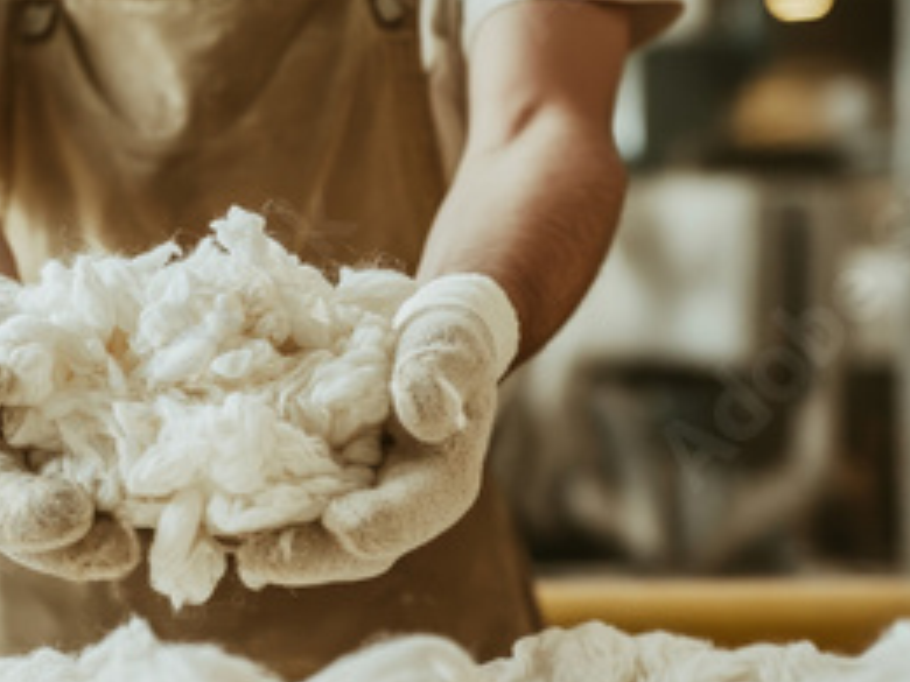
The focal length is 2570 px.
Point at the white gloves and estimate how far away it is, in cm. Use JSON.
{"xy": [421, 442], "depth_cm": 133.9}
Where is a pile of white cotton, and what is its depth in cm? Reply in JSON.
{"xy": [204, 389], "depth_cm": 132.5}
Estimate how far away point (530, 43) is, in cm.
167.7
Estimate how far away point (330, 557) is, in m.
1.33
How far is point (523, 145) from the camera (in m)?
1.64
